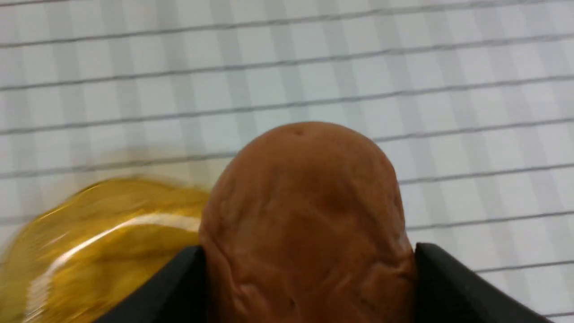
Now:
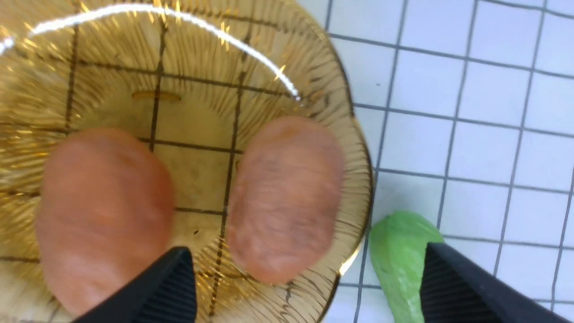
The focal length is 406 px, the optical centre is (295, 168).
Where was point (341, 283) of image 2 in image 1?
out of view
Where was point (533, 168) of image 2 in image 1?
[496, 251]
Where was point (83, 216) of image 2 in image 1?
out of view
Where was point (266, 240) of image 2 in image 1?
out of view
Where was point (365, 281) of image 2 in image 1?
out of view
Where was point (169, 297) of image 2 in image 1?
on the gripper
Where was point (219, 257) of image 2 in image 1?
out of view
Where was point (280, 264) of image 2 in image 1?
out of view
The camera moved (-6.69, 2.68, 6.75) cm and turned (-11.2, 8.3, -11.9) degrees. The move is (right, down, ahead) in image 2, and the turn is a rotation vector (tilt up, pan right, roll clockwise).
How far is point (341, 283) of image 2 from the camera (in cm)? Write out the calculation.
Same point in image 1: out of view, so can't triangulate
Depth by eye: about 27.6 cm
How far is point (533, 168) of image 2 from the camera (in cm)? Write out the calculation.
Same point in image 1: (496, 251)
Lens distortion: small
Corrected for the turn = (496, 251) rotated by (11.2, -8.3, 11.9) degrees = (412, 199)
Disparity in x = 412 - 533 = -121 px
Pixels from centre = 412 - 295 = 117 px
Depth = (focal length * move right - pixels from centre * move ahead) / disparity = (406 * (-6.69) - 117 * 6.75) / (-121) = (-2716.14 - 789.75) / (-121) = -3505.89 / (-121) = 29.0 cm
